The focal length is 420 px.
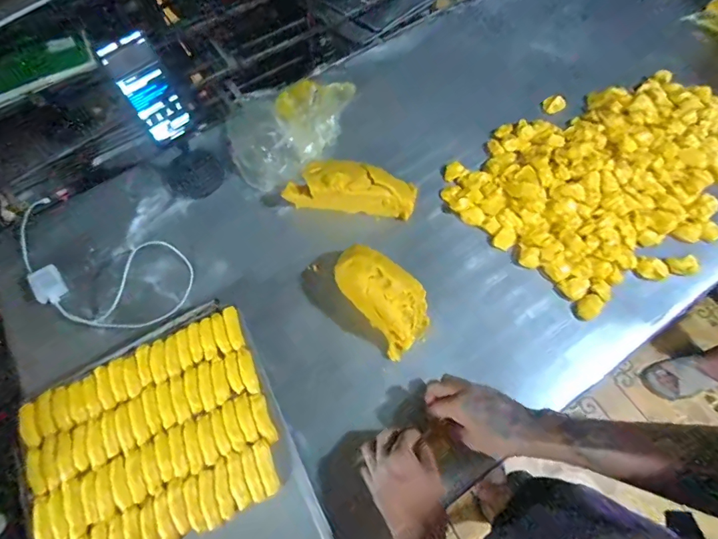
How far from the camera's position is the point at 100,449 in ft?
1.845

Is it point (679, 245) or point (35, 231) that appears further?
point (35, 231)

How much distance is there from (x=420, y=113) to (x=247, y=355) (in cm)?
77.3

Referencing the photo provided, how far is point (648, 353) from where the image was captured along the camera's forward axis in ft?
4.578

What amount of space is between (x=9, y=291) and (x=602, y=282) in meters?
1.047

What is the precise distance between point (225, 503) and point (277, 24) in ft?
3.065

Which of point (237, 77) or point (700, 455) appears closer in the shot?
point (700, 455)

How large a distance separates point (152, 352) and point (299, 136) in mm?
449

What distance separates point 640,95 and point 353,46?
0.627 m

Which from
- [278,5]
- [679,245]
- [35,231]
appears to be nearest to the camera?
[679,245]

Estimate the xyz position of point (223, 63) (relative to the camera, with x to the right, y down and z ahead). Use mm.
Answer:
(-299, -453, 870)

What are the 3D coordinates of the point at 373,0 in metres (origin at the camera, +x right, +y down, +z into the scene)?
(0.031, -0.669, 1.003)

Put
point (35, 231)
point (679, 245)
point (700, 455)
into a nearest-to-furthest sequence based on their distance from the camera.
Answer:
point (700, 455) < point (679, 245) < point (35, 231)

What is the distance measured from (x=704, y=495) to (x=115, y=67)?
836 millimetres

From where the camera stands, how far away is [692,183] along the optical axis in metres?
0.768

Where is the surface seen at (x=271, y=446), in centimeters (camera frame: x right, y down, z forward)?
(-11.9, 22.9, 56.8)

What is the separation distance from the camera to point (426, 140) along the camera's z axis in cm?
111.4

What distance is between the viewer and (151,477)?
0.551m

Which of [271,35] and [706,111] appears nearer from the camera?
[706,111]

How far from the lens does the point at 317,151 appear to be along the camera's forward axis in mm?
785

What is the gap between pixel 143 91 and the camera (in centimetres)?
59.2

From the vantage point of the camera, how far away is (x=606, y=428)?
490 millimetres

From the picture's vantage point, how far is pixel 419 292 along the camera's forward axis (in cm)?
67.4
